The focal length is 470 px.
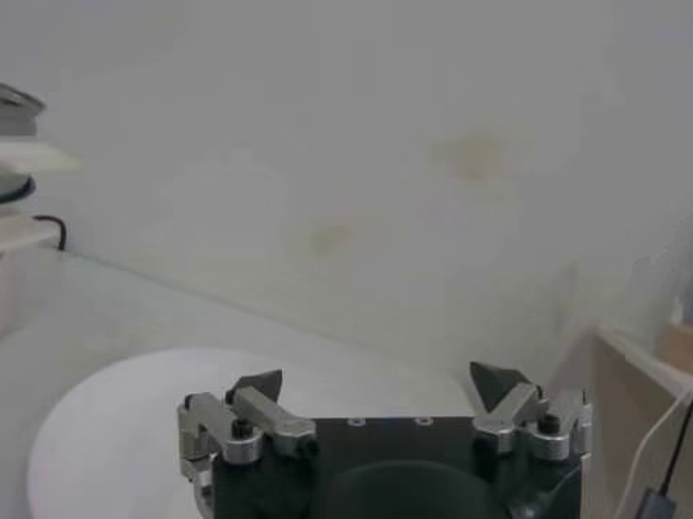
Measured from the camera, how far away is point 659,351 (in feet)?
1.966

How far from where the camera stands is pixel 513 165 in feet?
2.132

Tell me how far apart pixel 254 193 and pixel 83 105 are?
10.11 inches

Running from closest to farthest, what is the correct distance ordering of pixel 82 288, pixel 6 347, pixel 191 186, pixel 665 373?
pixel 6 347 < pixel 665 373 < pixel 82 288 < pixel 191 186

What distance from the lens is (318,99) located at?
630mm

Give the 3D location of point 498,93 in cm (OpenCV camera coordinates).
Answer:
(20.6, -22.3, 62.6)

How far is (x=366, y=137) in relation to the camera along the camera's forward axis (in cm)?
64.2

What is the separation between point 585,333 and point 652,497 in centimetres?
30.2

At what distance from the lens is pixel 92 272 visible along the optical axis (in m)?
0.644

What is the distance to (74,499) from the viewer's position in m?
0.295

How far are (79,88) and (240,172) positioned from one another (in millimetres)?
241

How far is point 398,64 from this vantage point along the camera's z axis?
2.027ft

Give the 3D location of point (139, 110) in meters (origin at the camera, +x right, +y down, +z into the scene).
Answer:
(-0.281, -0.201, 0.641)

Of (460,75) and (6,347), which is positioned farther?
(460,75)

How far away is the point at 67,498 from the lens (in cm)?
29.3

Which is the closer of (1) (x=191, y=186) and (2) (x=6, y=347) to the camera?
(2) (x=6, y=347)

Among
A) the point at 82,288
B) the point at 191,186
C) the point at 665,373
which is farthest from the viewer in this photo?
the point at 191,186

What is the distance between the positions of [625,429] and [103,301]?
774 millimetres

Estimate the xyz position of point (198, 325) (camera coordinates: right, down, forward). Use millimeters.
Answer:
(-190, 84, 606)

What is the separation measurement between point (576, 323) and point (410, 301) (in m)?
0.262

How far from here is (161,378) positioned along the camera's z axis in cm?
44.2

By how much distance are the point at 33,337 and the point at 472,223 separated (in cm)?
54.8

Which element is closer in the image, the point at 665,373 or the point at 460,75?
the point at 665,373
